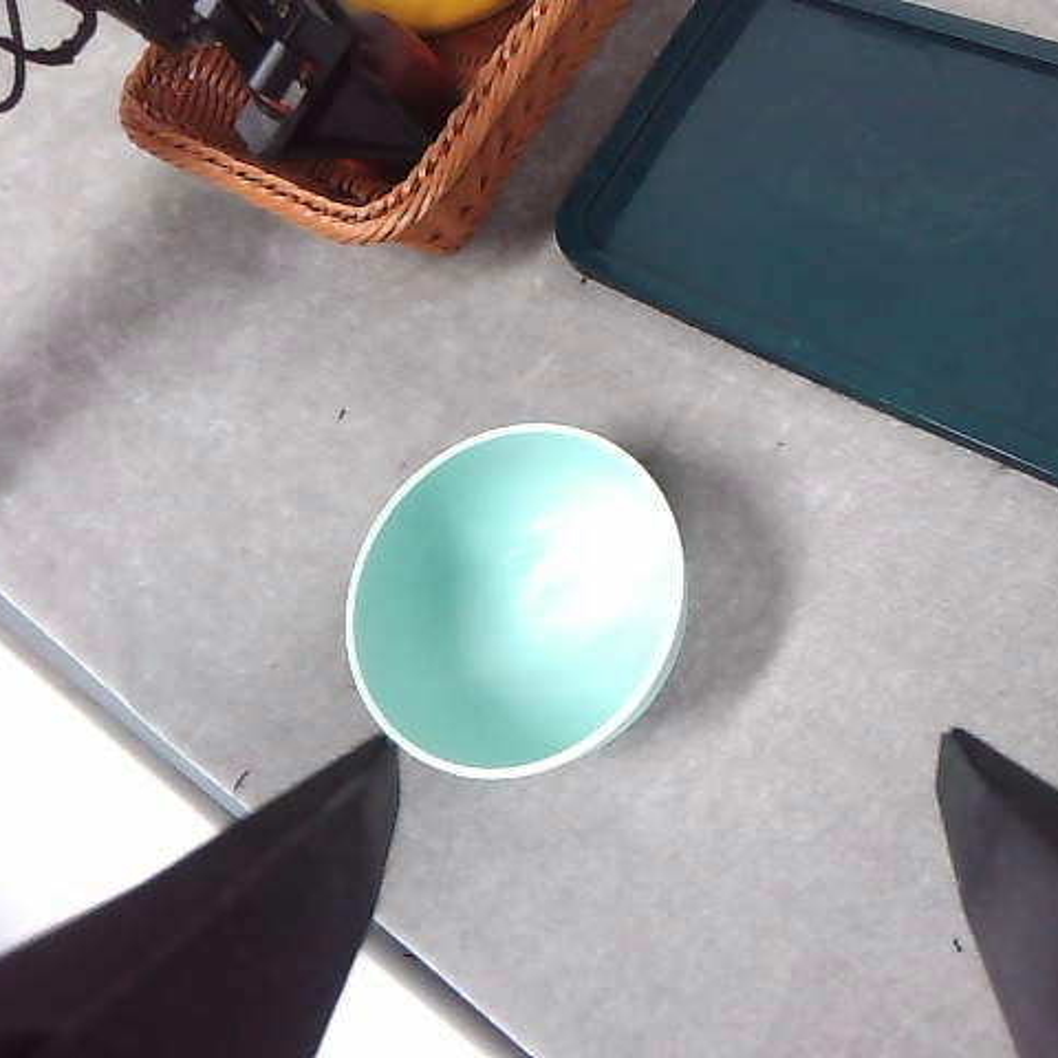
<question>How far is the green bowl at column 521, row 602 from the dark tray at column 959, row 221?
A. 13.6 cm B. 22.3 cm</question>
<answer>B.</answer>
<question>the green bowl how wide
A. 12.6 cm B. 23.5 cm</question>
<answer>A.</answer>
